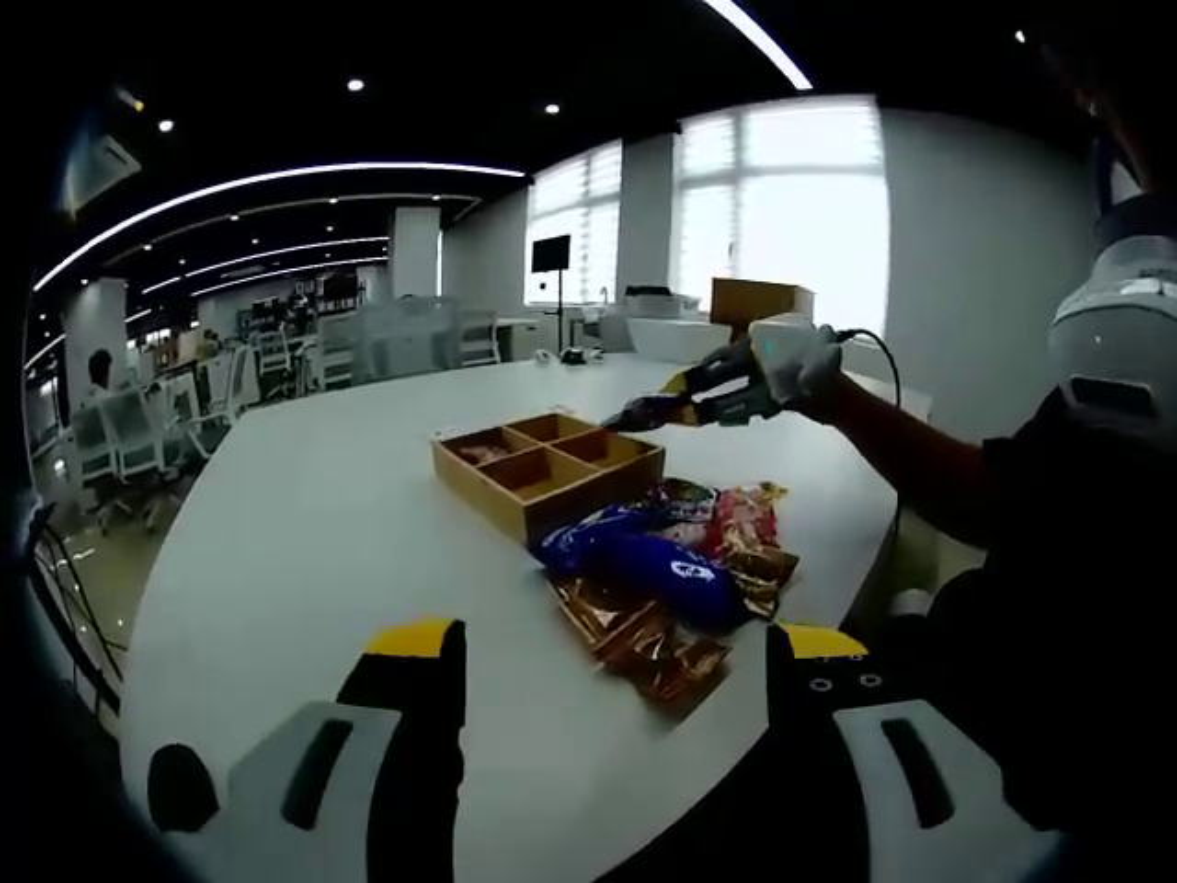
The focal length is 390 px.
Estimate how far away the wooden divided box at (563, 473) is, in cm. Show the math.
Real size ≈ 23.1 cm
Endpoints: (462, 497), (663, 450)
Apparent size = √((663 − 462)² + (497 − 450)²) = 206 px
Distance from the camera = focal length × real size ÷ apparent size = 390 × 23.1 ÷ 206 = 43.7 cm
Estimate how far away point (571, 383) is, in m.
0.967
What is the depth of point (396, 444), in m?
0.548
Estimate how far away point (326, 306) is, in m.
4.460
